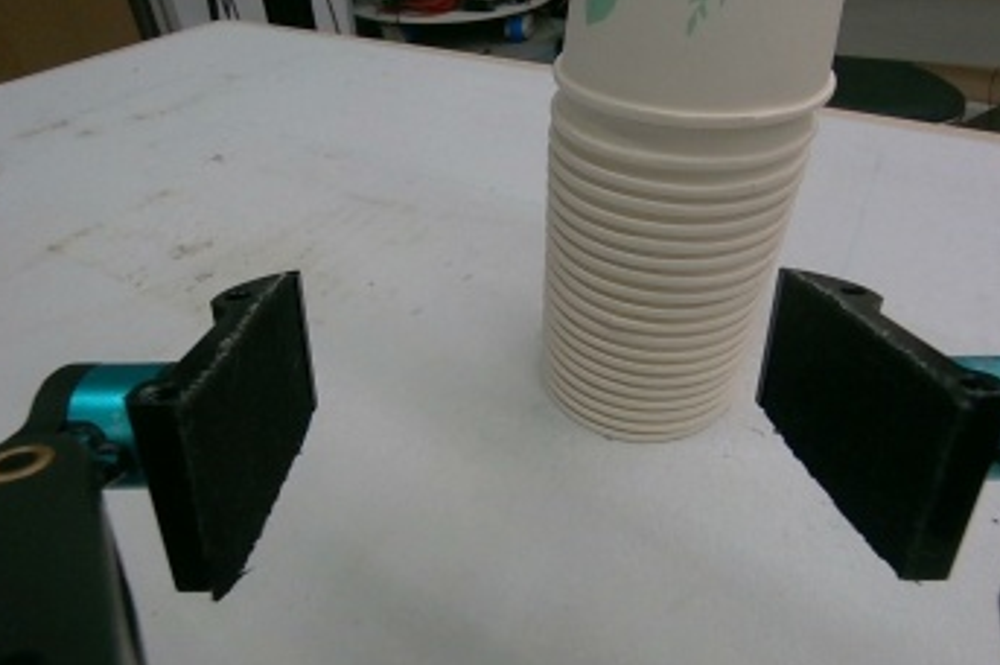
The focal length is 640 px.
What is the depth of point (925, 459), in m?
0.076
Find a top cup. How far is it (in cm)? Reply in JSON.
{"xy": [712, 59], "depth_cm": 13.8}
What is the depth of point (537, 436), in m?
0.218
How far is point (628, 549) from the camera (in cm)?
18.4
